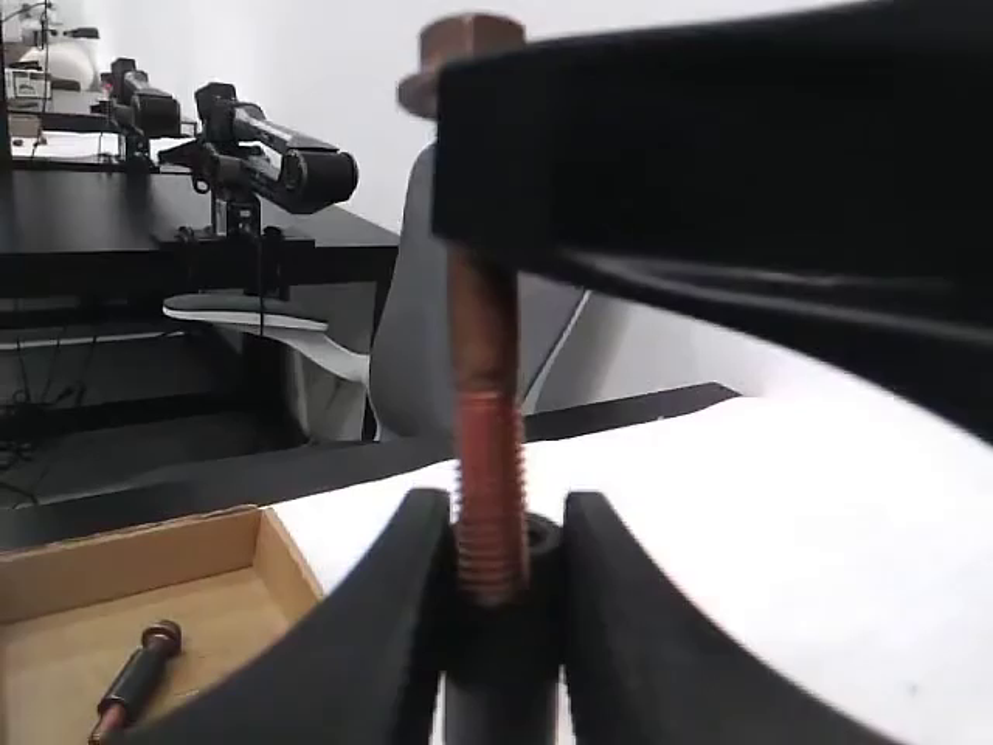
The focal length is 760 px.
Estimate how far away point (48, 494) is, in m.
1.74
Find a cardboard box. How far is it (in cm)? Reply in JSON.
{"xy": [225, 573], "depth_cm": 46.6}
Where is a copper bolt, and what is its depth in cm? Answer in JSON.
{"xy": [491, 531], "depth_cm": 9.6}
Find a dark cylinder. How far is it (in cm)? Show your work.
Location: (501, 675)
Endpoints: (453, 628), (557, 632)
Apparent size = sqrt((557 - 453)^2 + (632 - 628)^2) = 104 px
True size ≈ 1.4 cm
Depth = focal length * true size / apparent size = 760 * 1.4 / 104 = 10.2 cm
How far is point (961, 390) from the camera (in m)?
0.08
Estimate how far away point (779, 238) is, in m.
0.08
